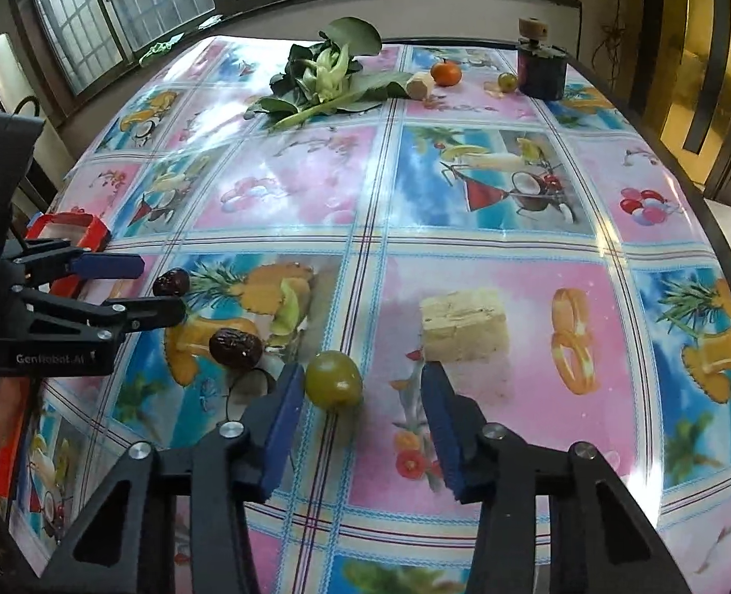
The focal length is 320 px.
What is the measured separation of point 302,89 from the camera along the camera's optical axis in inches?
12.18

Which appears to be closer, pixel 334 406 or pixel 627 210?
pixel 334 406

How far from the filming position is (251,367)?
0.472 feet

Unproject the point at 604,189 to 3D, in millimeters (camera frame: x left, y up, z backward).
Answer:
(-173, 76, -173)

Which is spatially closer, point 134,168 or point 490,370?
point 490,370

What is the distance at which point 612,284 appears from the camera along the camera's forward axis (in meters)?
0.136

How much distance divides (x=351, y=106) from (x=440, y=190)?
16.0 cm

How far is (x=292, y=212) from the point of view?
0.202 meters

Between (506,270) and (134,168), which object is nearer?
(506,270)

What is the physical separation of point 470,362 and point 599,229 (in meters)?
0.123

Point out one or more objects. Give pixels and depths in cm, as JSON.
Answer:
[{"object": "green grape", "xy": [333, 378], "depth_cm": 12.0}, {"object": "dark jar", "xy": [541, 71], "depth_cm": 23.2}, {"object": "pale sugarcane chunk", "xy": [463, 324], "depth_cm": 11.5}]

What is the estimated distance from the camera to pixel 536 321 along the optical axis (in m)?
0.135

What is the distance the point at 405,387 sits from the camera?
0.131 m

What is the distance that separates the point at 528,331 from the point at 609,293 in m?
0.058

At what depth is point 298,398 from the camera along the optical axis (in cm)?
10.3

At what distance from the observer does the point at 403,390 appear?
5.17 inches

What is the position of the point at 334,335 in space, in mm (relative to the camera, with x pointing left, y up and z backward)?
(15, -18, -150)

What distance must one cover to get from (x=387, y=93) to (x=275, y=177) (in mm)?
147
